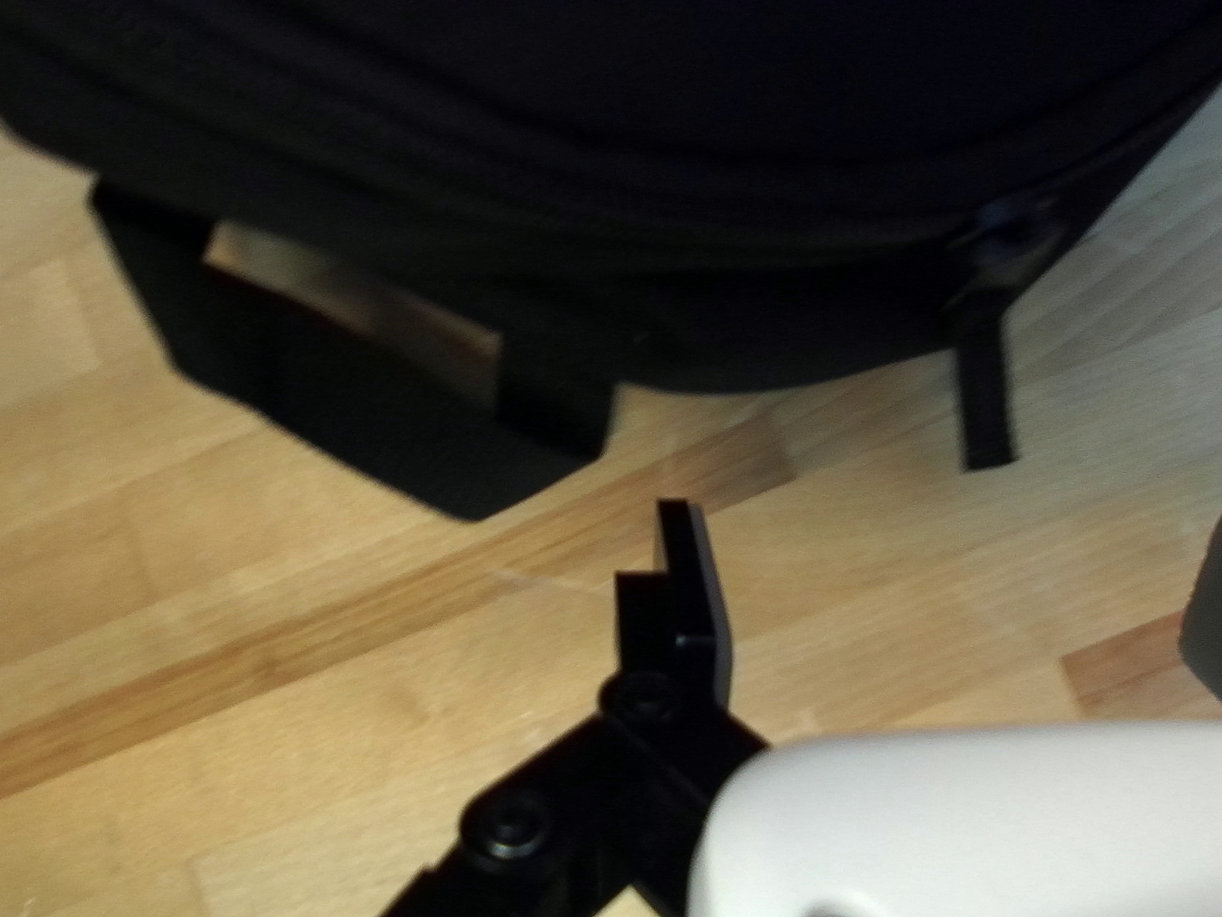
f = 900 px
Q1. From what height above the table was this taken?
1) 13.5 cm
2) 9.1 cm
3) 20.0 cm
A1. 3

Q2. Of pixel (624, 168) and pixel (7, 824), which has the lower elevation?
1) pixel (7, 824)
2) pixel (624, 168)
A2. 1

